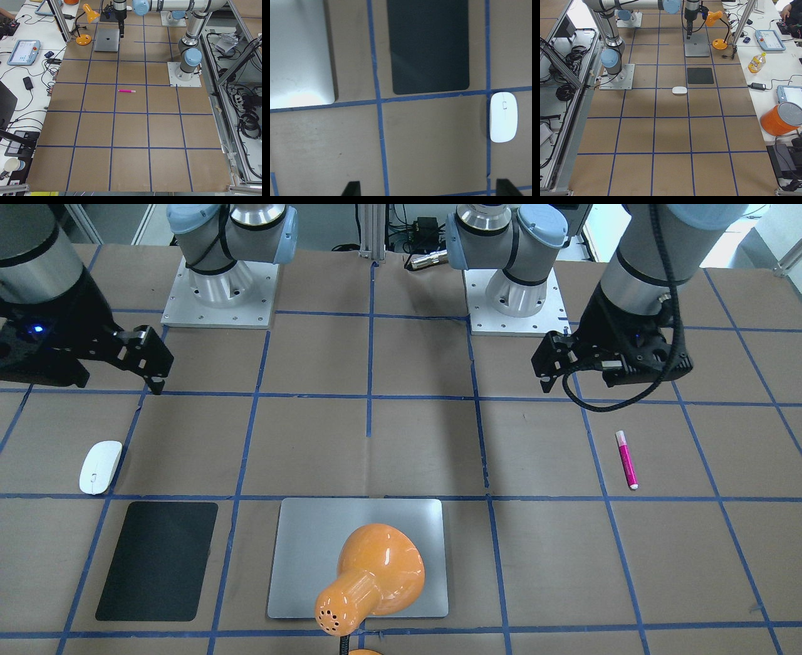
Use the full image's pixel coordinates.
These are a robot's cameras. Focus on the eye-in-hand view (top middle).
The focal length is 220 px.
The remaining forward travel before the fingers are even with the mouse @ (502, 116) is 13.0 inches.
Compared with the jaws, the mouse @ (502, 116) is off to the right.
